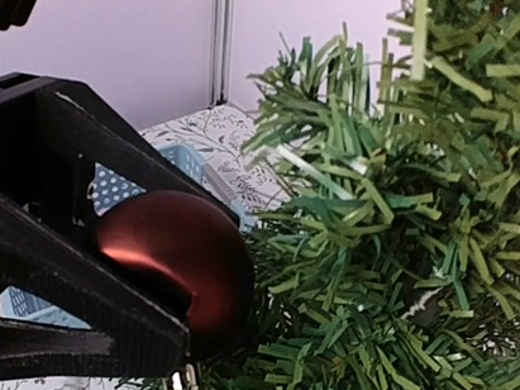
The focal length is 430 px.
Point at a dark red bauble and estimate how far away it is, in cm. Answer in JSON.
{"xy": [172, 239], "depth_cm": 9.6}
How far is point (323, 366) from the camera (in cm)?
11.3
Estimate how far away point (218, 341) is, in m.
0.103
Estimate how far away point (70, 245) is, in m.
0.087
